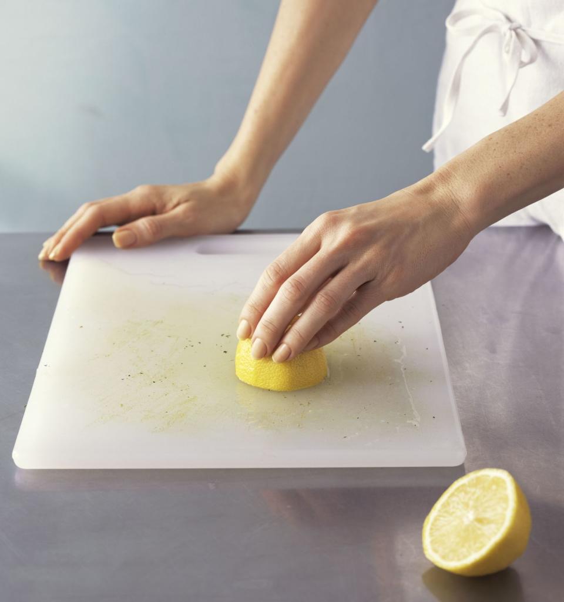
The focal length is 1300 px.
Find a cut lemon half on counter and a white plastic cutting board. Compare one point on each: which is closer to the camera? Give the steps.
Cut lemon half on counter: pixel (478, 524), depth ≈ 71.6 cm
White plastic cutting board: pixel (190, 386), depth ≈ 87.8 cm
Comparison: 71.6 < 87.8
Answer: cut lemon half on counter
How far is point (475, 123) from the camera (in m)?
1.147
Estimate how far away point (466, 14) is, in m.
1.102
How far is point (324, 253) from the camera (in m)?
0.844
